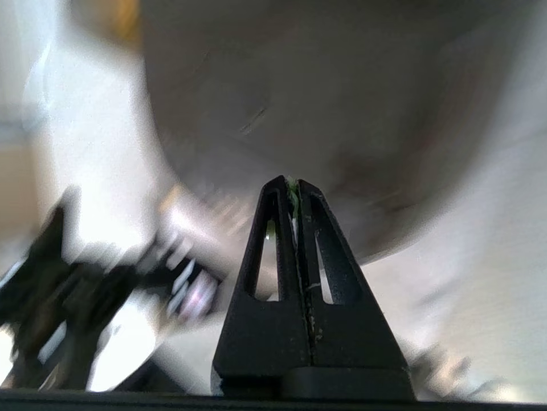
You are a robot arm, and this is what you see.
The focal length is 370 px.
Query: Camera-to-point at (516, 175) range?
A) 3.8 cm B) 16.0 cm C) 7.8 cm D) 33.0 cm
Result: D)
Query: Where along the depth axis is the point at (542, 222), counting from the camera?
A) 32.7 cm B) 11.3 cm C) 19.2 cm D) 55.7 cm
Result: A)
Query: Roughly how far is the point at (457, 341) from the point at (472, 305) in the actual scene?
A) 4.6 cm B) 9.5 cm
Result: A)
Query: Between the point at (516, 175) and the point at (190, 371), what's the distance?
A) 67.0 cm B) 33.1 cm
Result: B)
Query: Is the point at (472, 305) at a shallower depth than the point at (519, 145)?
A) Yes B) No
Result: B)
